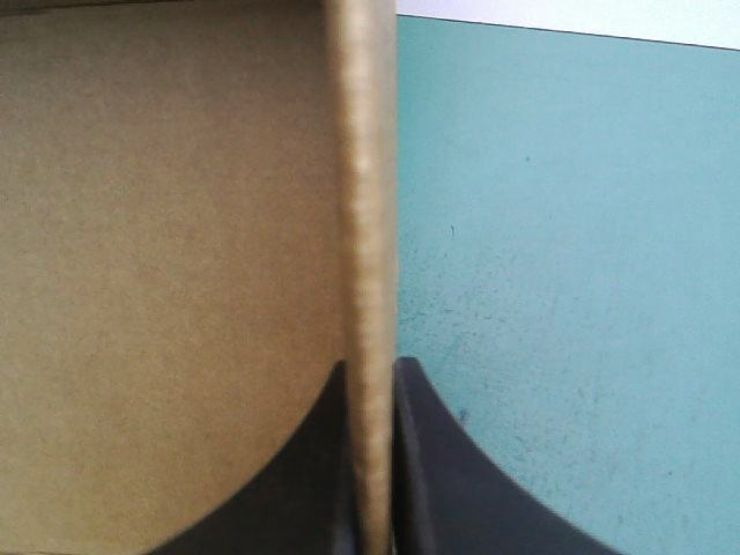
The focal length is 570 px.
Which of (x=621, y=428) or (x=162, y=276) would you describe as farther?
(x=621, y=428)

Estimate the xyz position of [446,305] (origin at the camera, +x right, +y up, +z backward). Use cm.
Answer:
(5.9, -4.2, -43.5)

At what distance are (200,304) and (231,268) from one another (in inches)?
0.61

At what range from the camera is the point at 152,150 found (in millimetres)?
170

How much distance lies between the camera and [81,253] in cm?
17.8

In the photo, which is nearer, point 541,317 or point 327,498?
point 327,498

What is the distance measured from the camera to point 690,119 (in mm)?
470

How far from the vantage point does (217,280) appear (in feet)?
0.563

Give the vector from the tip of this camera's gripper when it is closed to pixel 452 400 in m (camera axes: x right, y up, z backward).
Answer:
(0.058, -0.074, -0.283)

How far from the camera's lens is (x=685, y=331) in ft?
1.318

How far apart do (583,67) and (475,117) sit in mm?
105

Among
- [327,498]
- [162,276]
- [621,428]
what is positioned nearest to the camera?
[327,498]

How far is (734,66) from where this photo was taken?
19.13 inches

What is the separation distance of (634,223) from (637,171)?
0.047m

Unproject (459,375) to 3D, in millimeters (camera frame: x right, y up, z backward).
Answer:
(65, -90, -412)

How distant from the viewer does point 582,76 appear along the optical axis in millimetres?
505

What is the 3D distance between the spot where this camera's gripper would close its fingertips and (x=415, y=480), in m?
0.046

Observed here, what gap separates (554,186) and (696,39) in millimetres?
193

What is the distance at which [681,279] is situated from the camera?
0.417m

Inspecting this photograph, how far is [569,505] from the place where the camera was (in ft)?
1.209

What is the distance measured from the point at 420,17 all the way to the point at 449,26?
31 mm

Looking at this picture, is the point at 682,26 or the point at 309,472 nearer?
the point at 309,472

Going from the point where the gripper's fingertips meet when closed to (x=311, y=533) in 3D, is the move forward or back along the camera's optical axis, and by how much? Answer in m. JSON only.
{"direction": "back", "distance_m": 0.060}

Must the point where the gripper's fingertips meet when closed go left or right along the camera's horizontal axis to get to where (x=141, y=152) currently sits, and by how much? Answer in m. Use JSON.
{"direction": "left", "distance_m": 0.069}

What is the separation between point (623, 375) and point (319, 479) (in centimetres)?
37.2

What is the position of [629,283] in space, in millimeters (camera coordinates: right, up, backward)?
(191, -24, -421)

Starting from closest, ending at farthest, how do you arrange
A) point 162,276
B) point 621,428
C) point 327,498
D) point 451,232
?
point 327,498, point 162,276, point 621,428, point 451,232
